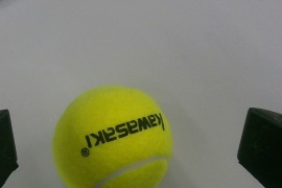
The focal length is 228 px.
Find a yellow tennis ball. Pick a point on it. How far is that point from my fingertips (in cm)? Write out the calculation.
Where the fingertips would meet: pixel (128, 134), depth ≈ 11.2 cm
Yellow tennis ball: pixel (113, 144), depth ≈ 10.1 cm
Forward = object depth - fingertip depth = 10.1 - 11.2 = -1.1 cm
Right of the fingertips ≈ -0.7 cm
Down from the fingertips ≈ 0.4 cm
Distance = √(forward² + right² + down²) = √((-1.1)² + (-0.7)² + 0.4²) = 1.4 cm
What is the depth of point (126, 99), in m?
0.11
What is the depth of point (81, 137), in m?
0.10
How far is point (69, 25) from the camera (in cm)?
19.9
